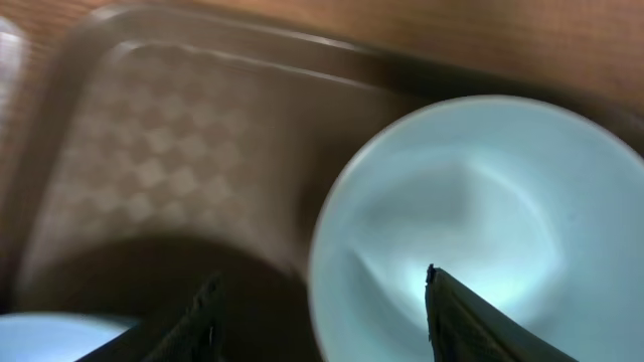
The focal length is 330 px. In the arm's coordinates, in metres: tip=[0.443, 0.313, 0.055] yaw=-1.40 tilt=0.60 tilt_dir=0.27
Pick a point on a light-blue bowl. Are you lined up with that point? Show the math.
Light-blue bowl: pixel (490, 190)
Spot straight below the gripper: (320, 292)
Gap right in the picture ≈ 0.077 m
Gap up in the picture ≈ 0.040 m
Picture right, in the arm's axes = (cos(yaw), sin(yaw)) = (cos(-1.40), sin(-1.40)) = (0.170, -0.985)
Picture up, in the arm's axes = (-sin(yaw), cos(yaw)) = (0.985, 0.170)
Move = gap right * picture right + gap up * picture up = 0.077 * (0.170, -0.985) + 0.040 * (0.985, 0.170) = (0.052, -0.069) m
Target = tip + move = (0.443, 0.313) + (0.052, -0.069) = (0.495, 0.244) m
Length of the move = sqrt(0.052^2 + (-0.069)^2) = 0.086 m
Lined up (within 0.02 m)? 0.086 >= 0.02, so no
